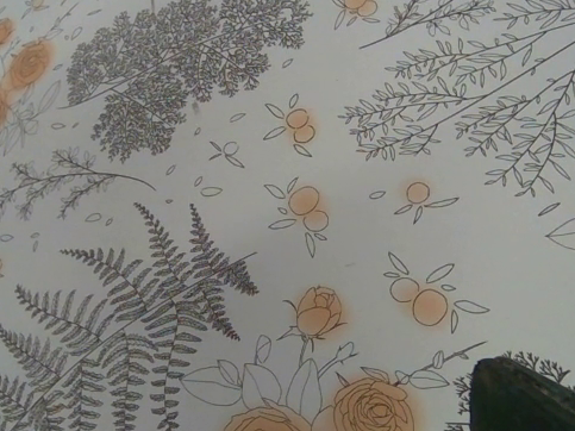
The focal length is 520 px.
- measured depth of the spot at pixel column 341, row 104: 8.6 inches
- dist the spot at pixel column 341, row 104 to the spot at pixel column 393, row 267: 2.8 inches
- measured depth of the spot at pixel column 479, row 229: 7.5 inches
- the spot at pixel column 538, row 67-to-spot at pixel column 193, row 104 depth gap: 1.3 inches
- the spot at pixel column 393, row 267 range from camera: 7.7 inches
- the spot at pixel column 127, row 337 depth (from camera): 8.3 inches
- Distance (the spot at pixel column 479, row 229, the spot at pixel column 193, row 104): 5.2 inches
